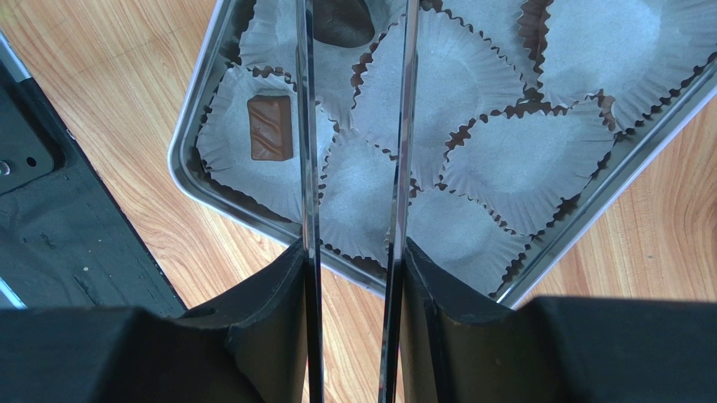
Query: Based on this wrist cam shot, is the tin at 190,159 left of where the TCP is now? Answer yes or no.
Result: Yes
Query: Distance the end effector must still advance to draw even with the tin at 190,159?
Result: Something like 5.0 cm.
